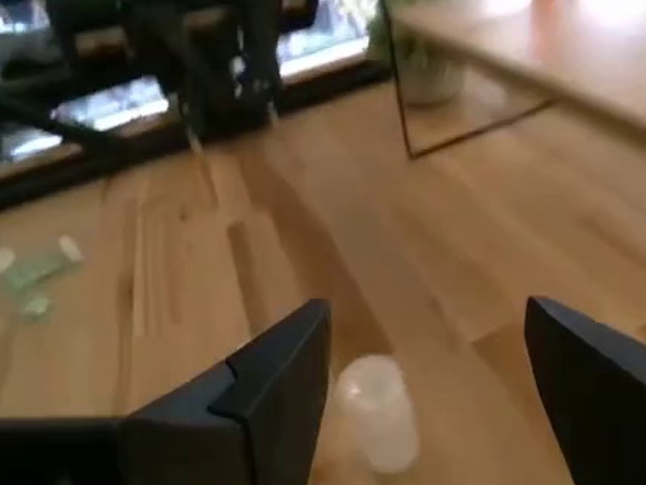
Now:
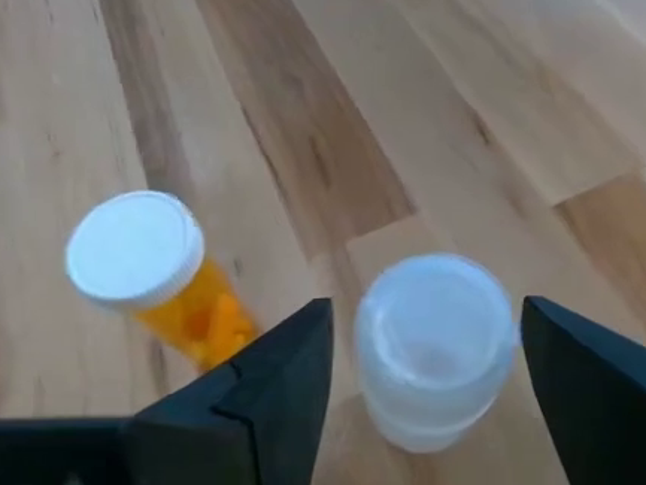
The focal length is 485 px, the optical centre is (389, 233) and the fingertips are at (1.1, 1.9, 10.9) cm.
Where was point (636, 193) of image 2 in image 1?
[520, 333]
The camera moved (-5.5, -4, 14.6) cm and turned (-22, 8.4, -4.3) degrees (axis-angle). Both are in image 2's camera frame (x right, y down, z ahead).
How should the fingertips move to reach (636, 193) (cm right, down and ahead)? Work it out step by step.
In image 1: (520, 333)
Lens distortion: small
Without the rotation = (520, 333) rotated by (22, -8.4, 4.3) degrees = (444, 151)
Disparity in x = 444 − 636 = -192 px
Pixels from centre = 444 − 389 = 55 px
Depth = (focal length × move right − pixels from centre × move ahead) / disparity = (485 × (-5.5) − 55 × 14.6) / (-192) = (-2667.5 − 803) / (-192) = -3470.5 / (-192) = 18.1 cm
Right of the camera = (x − centre x) × depth / focal length = (636 − 389) × 18.1 / 485 = 9.2 cm
Down from the camera = (y − centre y) × depth / focal length = (193 − 233) × 18.1 / 485 = -1.5 cm
From the fingertips = (right, down, depth) − fingertips = (9.2, -1.5, 18.1) − (1.1, 1.9, 10.9) = (8.1, -3.4, 7.2) cm
Between the fingers? no
